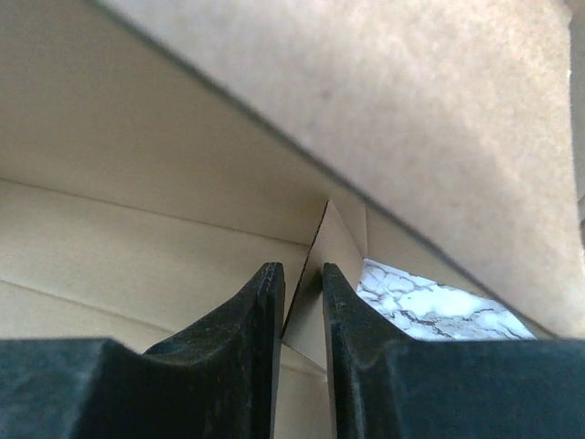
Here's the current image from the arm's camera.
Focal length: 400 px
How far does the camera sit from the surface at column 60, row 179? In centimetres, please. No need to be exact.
22cm
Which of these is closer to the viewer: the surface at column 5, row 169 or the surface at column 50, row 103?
The surface at column 50, row 103
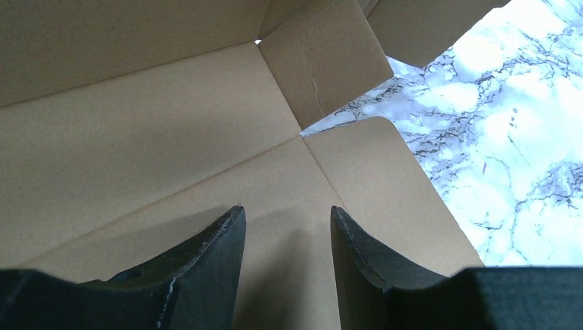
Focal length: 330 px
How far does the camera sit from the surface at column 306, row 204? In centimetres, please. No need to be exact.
17cm
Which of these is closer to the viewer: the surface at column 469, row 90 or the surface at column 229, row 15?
The surface at column 229, row 15
